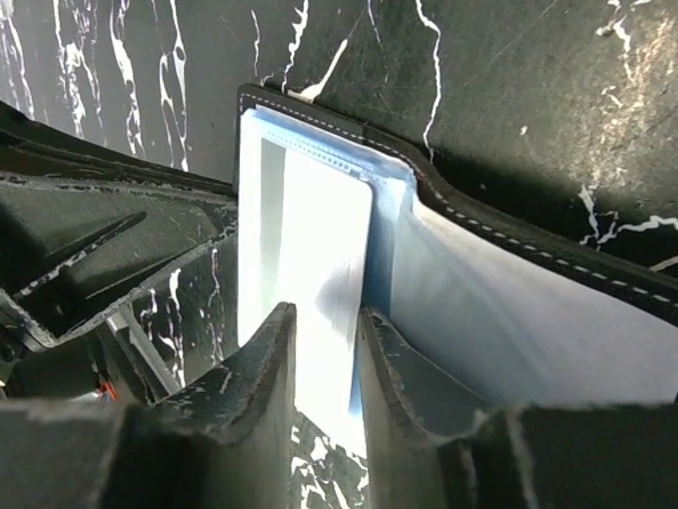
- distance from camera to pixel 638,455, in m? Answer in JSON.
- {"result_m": 0.033}
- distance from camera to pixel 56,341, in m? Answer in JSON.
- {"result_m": 0.178}
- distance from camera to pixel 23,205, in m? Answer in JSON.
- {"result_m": 0.162}
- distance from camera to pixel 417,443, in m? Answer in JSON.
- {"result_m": 0.061}
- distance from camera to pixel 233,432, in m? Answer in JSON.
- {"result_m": 0.066}
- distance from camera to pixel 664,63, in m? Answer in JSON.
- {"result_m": 0.083}
